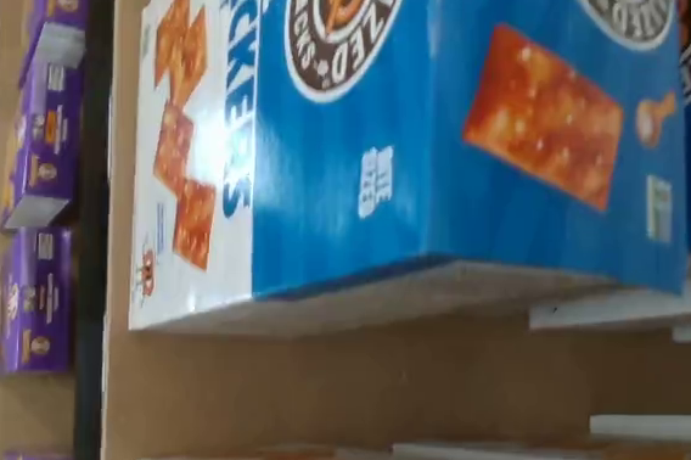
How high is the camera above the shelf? 31.2 cm.
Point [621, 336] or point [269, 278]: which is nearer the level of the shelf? Point [621, 336].
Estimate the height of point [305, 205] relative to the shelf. 16.3 cm.
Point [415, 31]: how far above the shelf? 20.5 cm.
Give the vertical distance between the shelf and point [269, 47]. 14.0 cm.
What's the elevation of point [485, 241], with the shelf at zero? 21.3 cm.
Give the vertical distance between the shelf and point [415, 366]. 0.0 cm.
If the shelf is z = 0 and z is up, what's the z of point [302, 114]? 16.0 cm.
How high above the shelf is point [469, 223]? 21.3 cm.
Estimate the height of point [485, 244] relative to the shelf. 21.3 cm.
